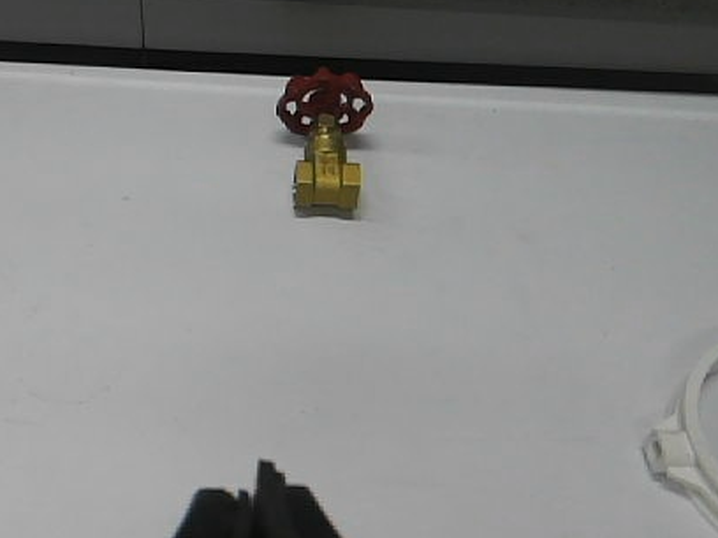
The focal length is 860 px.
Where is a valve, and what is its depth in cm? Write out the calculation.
Location: (324, 104)
Endpoints: (318, 204), (327, 69)
Apparent size = √((327 - 318)² + (204 - 69)²) = 135 px
Real size ≈ 7.3 cm
Depth = focal length × real size / apparent size = 860 × 7.3 / 135 = 46.5 cm
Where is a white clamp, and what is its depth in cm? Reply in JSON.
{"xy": [676, 450], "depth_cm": 35.9}
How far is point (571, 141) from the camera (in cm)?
50.4
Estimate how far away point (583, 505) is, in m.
0.36
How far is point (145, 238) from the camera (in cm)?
44.3
